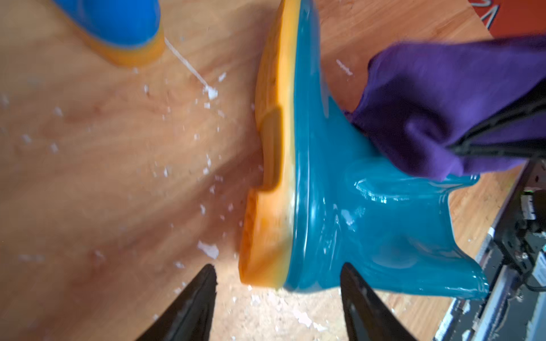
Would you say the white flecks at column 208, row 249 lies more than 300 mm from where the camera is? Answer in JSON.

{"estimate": false}

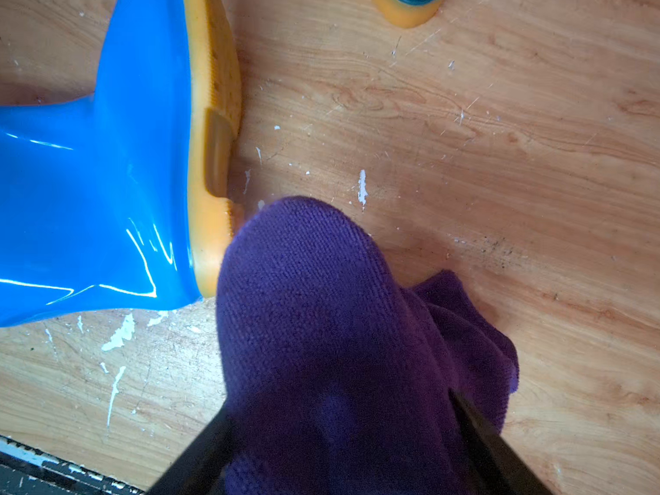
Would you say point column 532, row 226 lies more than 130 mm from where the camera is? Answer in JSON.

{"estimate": true}

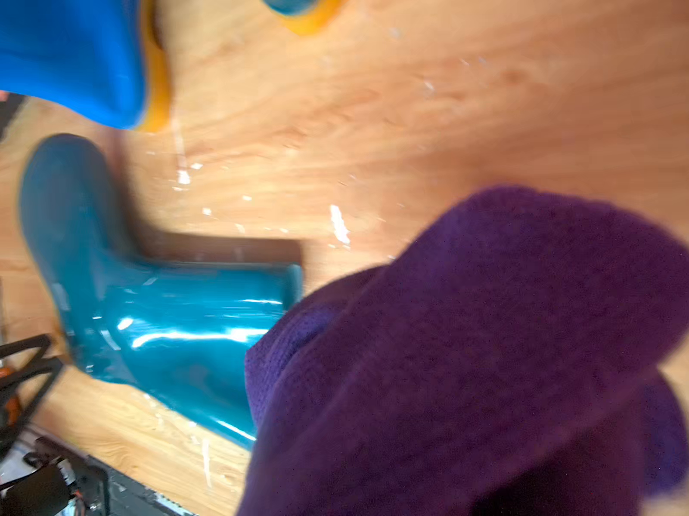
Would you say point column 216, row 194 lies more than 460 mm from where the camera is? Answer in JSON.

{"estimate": false}

